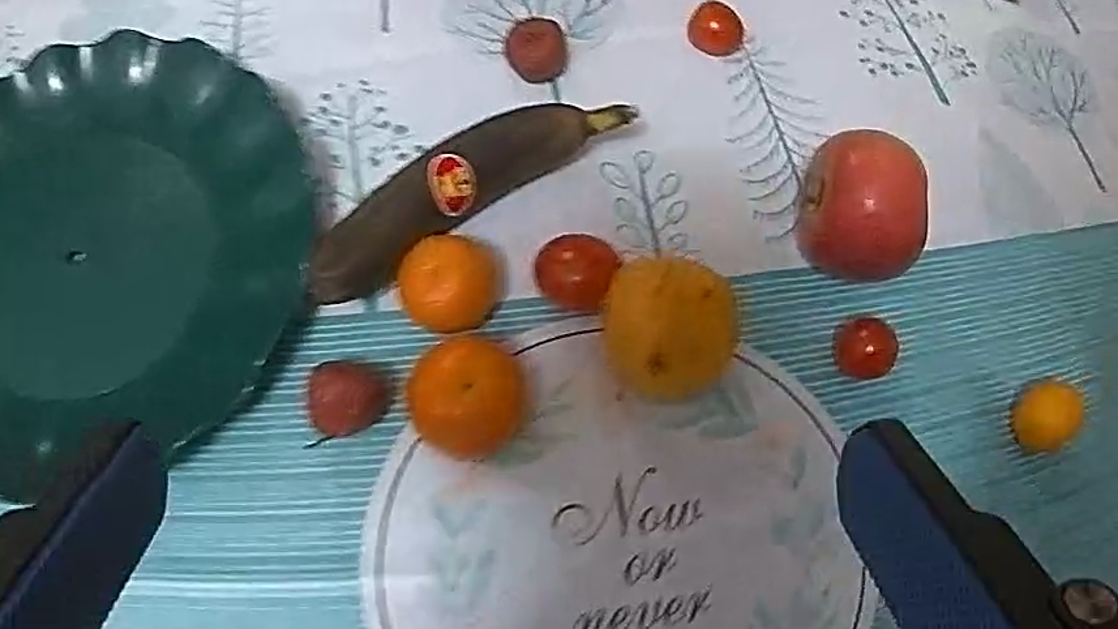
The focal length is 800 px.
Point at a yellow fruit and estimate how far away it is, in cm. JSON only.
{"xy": [671, 329], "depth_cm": 28.4}
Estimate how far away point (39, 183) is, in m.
0.360
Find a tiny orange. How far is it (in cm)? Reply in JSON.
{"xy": [1046, 414], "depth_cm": 28.2}
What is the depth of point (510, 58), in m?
0.390
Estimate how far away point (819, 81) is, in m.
0.409
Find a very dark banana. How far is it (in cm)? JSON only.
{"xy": [459, 183], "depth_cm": 33.4}
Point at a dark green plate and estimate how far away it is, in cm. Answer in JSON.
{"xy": [81, 248], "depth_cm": 34.0}
